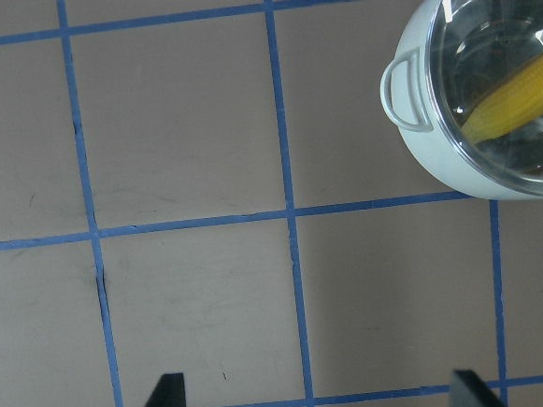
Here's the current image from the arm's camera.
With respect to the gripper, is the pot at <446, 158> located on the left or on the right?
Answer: Should be right.
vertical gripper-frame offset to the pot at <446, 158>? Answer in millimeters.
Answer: Go 94 mm up.
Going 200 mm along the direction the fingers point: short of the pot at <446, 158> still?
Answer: yes
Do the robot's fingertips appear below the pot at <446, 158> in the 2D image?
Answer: Yes.
